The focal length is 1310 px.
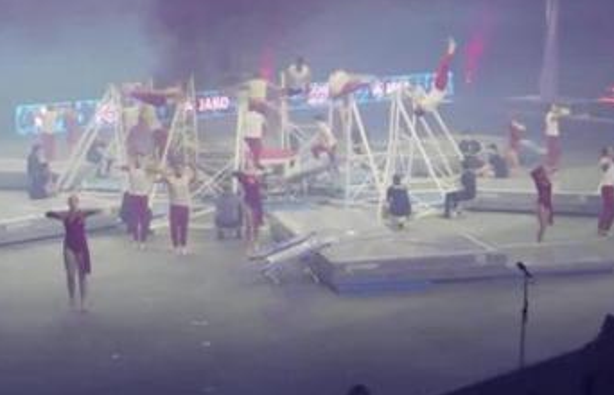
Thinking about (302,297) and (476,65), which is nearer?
(302,297)

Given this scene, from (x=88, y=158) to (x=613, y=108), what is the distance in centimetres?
1776

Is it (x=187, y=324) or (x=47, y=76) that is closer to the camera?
(x=187, y=324)

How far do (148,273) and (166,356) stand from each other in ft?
14.0

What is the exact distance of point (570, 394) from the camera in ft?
37.3

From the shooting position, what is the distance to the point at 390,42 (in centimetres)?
4305

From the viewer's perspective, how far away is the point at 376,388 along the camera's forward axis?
13.7 m

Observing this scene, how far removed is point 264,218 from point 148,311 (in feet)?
19.9

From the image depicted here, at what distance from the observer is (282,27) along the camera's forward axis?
3861 centimetres

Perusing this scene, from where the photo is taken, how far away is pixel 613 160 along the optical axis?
21.4 meters

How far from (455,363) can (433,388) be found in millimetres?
919

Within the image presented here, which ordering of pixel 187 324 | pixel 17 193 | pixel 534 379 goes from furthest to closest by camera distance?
1. pixel 17 193
2. pixel 187 324
3. pixel 534 379

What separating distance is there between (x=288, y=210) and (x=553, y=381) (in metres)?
11.7

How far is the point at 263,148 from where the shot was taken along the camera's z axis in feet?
79.3

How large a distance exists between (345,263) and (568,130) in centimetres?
1973

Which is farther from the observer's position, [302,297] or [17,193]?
[17,193]

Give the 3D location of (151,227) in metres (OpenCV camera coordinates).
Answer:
(-2.65, 0.50, 22.42)

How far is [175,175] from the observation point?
796 inches

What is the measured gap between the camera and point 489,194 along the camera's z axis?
24229 mm

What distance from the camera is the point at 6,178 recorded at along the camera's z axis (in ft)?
84.4

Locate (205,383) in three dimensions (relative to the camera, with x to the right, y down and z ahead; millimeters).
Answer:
(-1069, 1956, 13889)

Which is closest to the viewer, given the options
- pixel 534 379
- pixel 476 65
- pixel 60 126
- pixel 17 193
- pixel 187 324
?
pixel 534 379

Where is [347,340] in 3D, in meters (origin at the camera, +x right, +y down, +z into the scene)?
(0.48, 1.68, 15.55)
